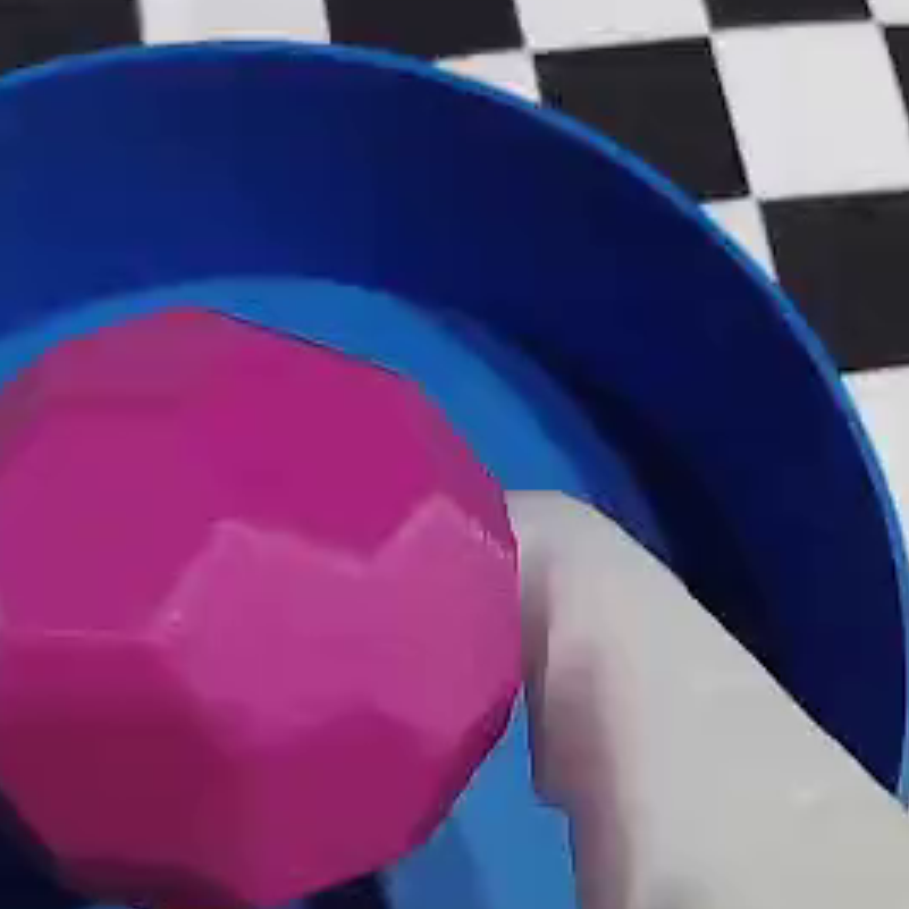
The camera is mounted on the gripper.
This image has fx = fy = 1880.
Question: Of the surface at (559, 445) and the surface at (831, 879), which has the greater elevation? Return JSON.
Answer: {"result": "surface at (831, 879)"}

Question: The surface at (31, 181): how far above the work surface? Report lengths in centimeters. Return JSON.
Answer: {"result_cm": 2.8}

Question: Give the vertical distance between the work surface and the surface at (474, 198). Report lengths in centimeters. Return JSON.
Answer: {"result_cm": 2.7}

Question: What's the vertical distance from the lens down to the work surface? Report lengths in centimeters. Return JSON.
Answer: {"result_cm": 16.5}

